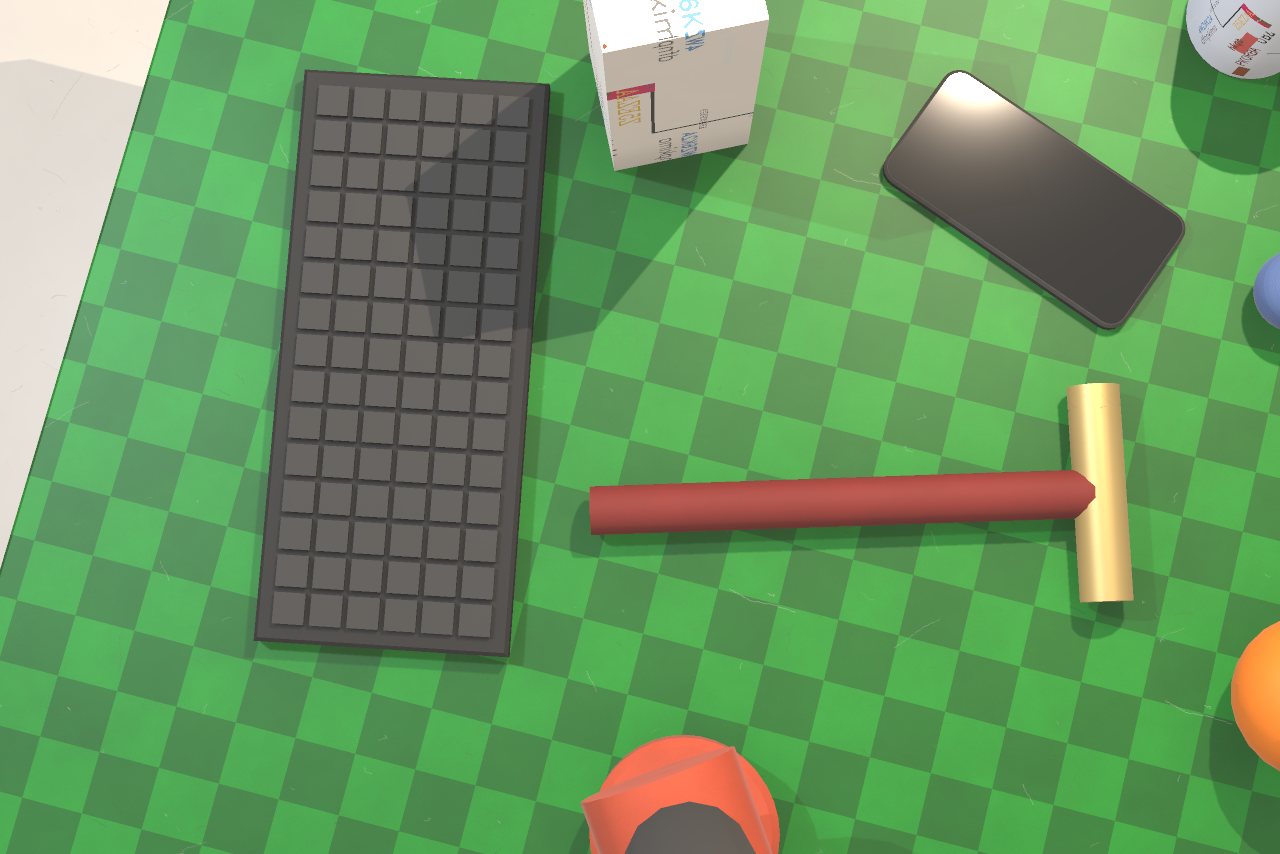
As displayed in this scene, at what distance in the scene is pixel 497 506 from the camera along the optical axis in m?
0.907

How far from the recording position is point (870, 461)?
924 millimetres

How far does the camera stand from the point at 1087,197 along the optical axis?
0.931 m

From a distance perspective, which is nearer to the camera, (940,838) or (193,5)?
(940,838)

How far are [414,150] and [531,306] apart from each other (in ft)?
0.337

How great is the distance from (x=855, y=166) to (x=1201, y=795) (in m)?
0.370

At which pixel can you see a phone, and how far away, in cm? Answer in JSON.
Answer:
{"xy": [1034, 199], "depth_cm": 93.1}

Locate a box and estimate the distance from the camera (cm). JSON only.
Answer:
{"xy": [675, 74], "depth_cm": 80.4}

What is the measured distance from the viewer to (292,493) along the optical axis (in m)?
0.909

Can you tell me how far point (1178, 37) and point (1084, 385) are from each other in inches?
7.97

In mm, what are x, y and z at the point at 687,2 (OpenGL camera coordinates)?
(20, 181, -756)

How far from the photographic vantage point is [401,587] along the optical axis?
0.902m

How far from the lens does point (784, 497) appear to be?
2.942 ft

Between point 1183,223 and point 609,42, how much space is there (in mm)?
349

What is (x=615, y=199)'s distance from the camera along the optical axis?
37.10 inches

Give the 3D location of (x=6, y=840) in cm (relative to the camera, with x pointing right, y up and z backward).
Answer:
(-32.3, -21.1, -90.6)

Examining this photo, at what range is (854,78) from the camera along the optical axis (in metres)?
0.949
